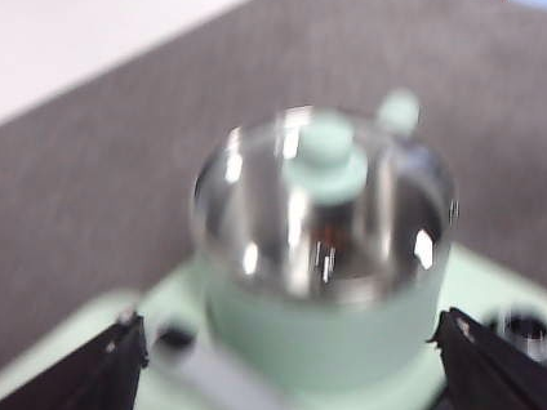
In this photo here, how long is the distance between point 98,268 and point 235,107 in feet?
0.901

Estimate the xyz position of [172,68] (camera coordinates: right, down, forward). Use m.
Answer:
(-0.133, -0.180, 0.773)

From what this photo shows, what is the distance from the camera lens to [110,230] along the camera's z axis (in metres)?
0.551

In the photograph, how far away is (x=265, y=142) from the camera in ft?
1.262

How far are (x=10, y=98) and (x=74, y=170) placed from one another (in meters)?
0.154

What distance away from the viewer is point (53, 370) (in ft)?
0.326

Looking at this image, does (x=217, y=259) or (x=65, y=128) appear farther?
(x=65, y=128)

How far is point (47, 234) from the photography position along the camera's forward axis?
550 mm

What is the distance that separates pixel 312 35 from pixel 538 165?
38.2 cm

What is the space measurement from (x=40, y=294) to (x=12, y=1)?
0.348 meters

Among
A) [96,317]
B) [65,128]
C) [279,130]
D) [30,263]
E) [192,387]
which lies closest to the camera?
[192,387]

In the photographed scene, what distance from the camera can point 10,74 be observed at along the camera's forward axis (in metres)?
0.683

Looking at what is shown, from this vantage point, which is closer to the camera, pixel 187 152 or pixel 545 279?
pixel 545 279

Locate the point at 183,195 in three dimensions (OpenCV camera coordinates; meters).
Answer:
(-0.089, -0.010, 0.583)

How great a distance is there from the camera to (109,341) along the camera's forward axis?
0.109 meters

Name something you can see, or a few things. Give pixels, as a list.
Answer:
- lid (323,208)

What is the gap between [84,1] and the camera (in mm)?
719

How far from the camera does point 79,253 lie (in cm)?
52.9
